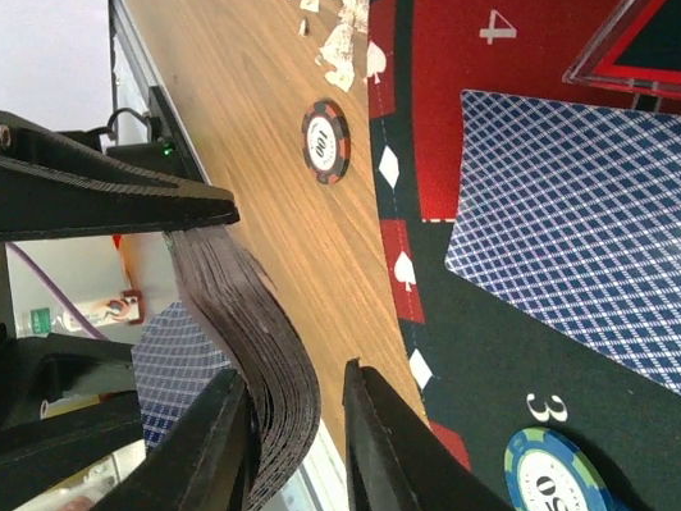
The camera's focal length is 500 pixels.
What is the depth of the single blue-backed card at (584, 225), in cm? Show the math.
Actual span ≈ 6.1 cm
Edges: (574, 338), (595, 107)
Apparent span = √((595 − 574)² + (338 − 107)²) = 232 px
Distance = focal length × actual span ÷ apparent span = 500 × 6.1 ÷ 232 = 13.1 cm
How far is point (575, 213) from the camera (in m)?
0.130
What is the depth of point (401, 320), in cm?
21.2
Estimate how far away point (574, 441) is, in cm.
14.6
